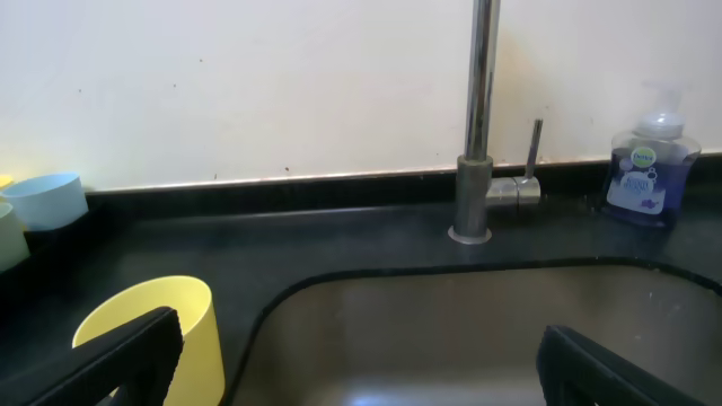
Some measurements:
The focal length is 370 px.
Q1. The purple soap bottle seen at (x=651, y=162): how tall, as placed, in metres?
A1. 0.121 m

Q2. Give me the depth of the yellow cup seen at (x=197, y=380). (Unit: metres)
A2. 0.224 m

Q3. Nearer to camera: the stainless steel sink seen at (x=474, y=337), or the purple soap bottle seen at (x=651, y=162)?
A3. the stainless steel sink

